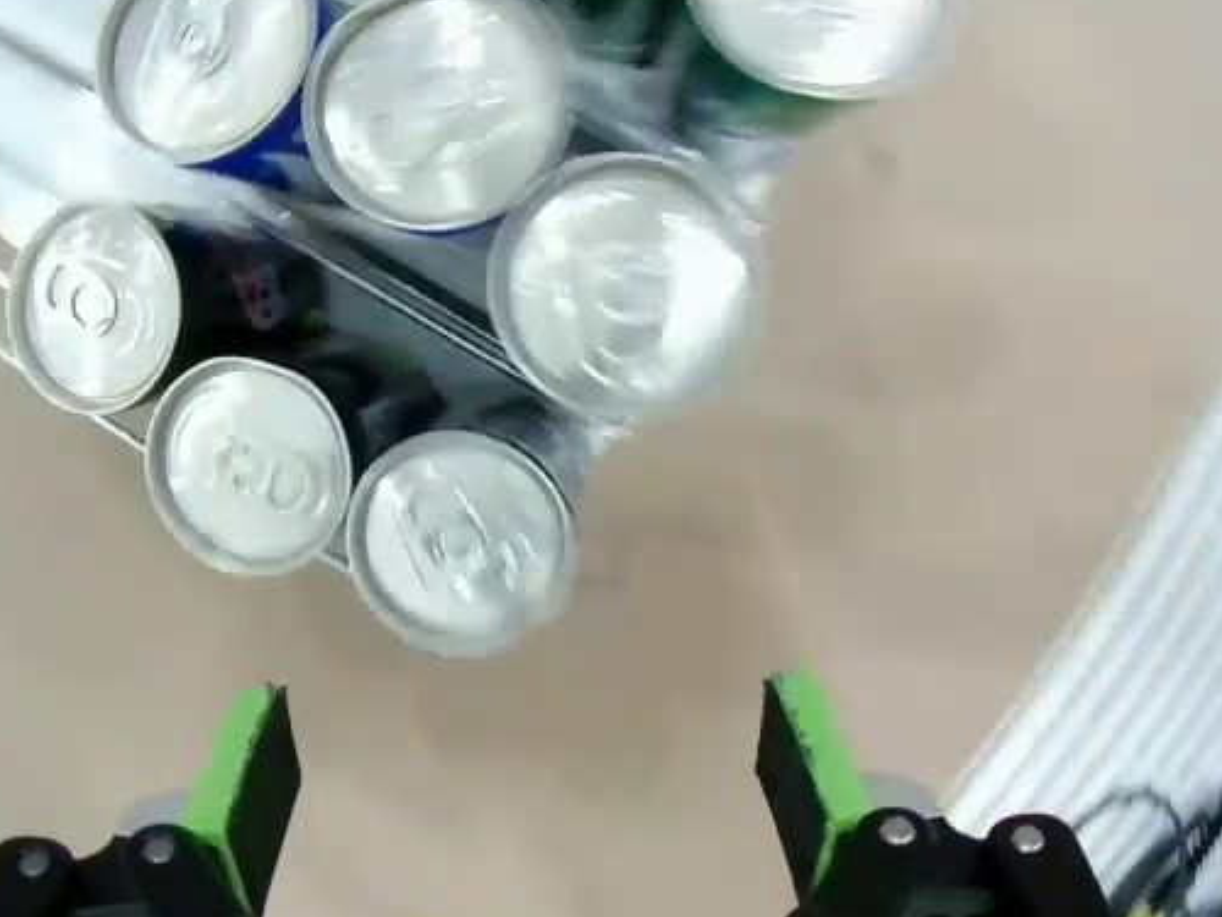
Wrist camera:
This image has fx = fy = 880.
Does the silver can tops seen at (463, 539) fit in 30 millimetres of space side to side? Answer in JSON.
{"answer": false}
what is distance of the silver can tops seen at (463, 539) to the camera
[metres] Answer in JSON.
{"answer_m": 0.20}
